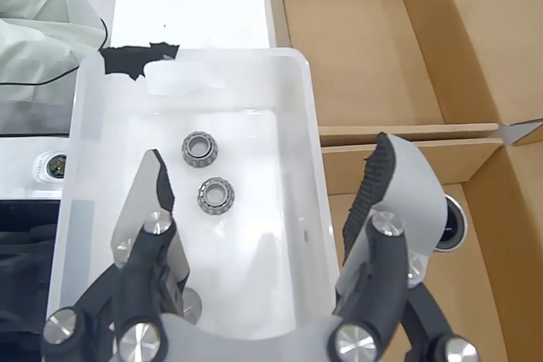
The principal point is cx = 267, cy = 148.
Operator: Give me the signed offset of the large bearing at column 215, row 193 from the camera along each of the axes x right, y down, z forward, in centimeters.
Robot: (-4.9, 4.5, 30.2)
